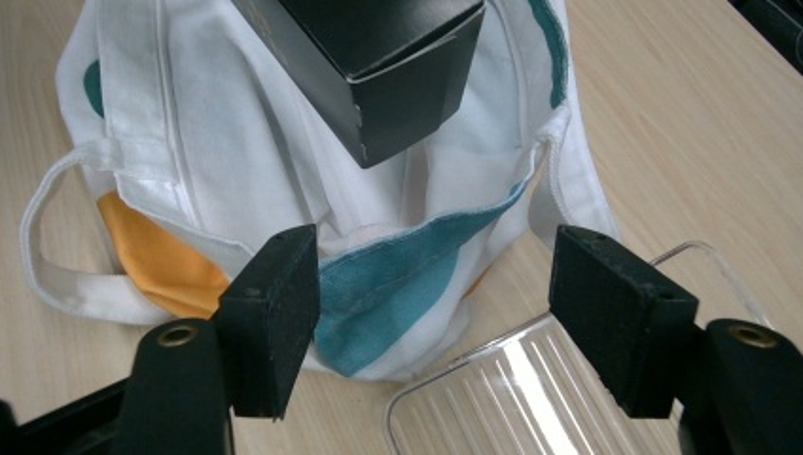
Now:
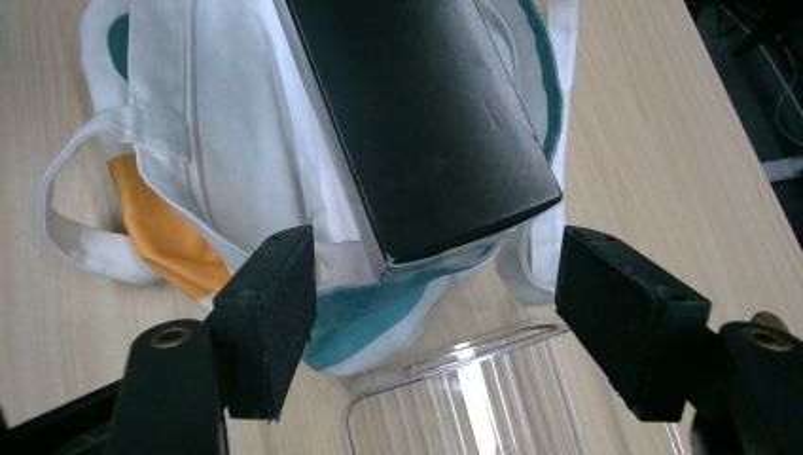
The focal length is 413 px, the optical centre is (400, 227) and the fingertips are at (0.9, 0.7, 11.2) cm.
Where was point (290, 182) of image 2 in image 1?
[288, 185]
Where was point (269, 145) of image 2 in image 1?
[260, 152]
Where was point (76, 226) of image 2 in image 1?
[73, 274]
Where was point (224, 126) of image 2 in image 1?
[211, 144]
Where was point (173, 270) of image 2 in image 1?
[176, 299]
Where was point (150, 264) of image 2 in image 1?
[152, 298]
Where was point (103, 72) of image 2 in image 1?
[83, 118]
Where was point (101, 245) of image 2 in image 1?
[100, 289]
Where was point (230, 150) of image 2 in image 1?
[220, 167]
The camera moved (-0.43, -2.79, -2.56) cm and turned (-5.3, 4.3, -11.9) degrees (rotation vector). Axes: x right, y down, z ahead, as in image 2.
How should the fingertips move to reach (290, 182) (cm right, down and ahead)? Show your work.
Match in image 1: (288, 185)
Lens distortion: small
Corrected for the turn = (288, 185) rotated by (5.3, -4.3, 11.9) degrees = (268, 118)
Parallax in y = 118 − 182 = -64 px
Pixels from centre = 118 − 227 = -109 px
Depth = (focal length × move down − pixels from centre × move ahead) / parallax = (413 × (-2.79) − (-109) × (-2.56)) / (-64) = (-1152.27 − 279.04) / (-64) = -1431.31 / (-64) = 22.4 cm
Right of the camera = (x − centre x) × depth / focal length = (290 − 400) × 22.4 / 413 = -6.0 cm
Down from the camera = (y − centre y) × depth / focal length = (182 − 227) × 22.4 / 413 = -2.4 cm
From the fingertips = (right, down, depth) − fingertips = (-6.0, -2.4, 22.4) − (0.9, 0.7, 11.2) = (-6.9, -3.1, 11.2) cm
Between the fingers? no
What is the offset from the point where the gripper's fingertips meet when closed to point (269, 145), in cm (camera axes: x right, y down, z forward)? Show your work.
Match in image 1: (260, 152)
Lens distortion: small
Corrected for the turn = (260, 152) rotated by (5.3, -4.3, 11.9) degrees = (244, 77)
Parallax in y = 77 − 145 = -68 px
Pixels from centre = 77 − 227 = -150 px
Depth = (focal length × move down − pixels from centre × move ahead) / parallax = (413 × (-2.79) − (-150) × (-2.56)) / (-68) = (-1152.27 − 384) / (-68) = -1536.27 / (-68) = 22.6 cm
Right of the camera = (x − centre x) × depth / focal length = (269 − 400) × 22.6 / 413 = -7.2 cm
Down from the camera = (y − centre y) × depth / focal length = (145 − 227) × 22.6 / 413 = -4.5 cm
From the fingertips = (right, down, depth) − fingertips = (-7.2, -4.5, 22.6) − (0.9, 0.7, 11.2) = (-8.1, -5.2, 11.4) cm
Between the fingers? no
